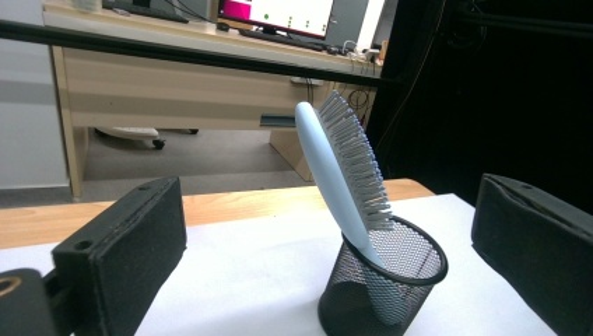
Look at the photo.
[INFO] estimated depth of the cup located at (381, 284): 22.6 centimeters
[INFO] range delta the spot at (174, 109) minus the spot at (472, 312): 99.0 centimeters
[INFO] camera-to-hairbrush located at (339, 177) distance: 18.4 centimeters
[INFO] shallower of the spot at (167, 121) and the spot at (176, 59): The spot at (176, 59)
[INFO] the hairbrush located at (339, 177)–the cup located at (381, 284) distance: 9.9 centimeters
[INFO] depth of the spot at (497, 58): 123.1 centimeters
[INFO] distance camera to the spot at (291, 310): 28.8 centimeters
[INFO] viewer distance to the spot at (425, 195): 61.5 centimeters
